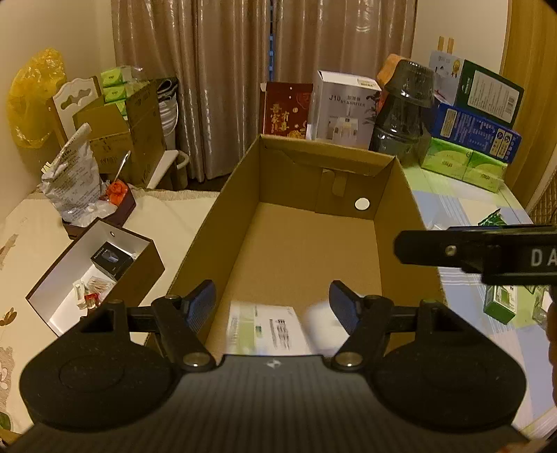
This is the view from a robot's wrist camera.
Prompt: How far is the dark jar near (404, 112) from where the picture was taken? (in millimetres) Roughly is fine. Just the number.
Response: 490

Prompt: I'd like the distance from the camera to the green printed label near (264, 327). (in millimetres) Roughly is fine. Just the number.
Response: 225

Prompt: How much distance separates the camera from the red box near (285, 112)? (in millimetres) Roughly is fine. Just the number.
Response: 522

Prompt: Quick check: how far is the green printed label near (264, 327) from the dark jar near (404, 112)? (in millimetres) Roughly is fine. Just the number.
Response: 525

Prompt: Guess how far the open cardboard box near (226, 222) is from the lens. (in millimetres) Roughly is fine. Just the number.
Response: 285

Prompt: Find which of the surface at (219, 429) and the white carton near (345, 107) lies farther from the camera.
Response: white carton near (345, 107)

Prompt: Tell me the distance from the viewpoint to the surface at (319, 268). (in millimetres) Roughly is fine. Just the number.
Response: 351

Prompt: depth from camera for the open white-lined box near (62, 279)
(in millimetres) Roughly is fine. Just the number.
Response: 524

